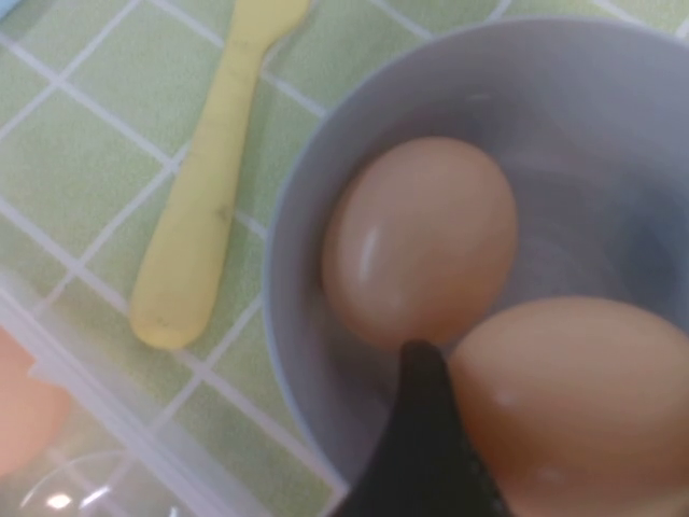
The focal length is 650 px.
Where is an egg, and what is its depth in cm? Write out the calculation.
Position in the image: (420, 248)
Edge pixels: (379, 345), (461, 141)
Size in pixels = sqrt((461 - 379)^2 + (345 - 141)^2) = 220 px
Real size ≈ 5.3 cm
Distance = focal length * real size / size in pixels = 650 * 5.3 / 220 = 15.7 cm
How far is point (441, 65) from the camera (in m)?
0.153
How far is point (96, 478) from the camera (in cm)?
17.8
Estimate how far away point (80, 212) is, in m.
0.205
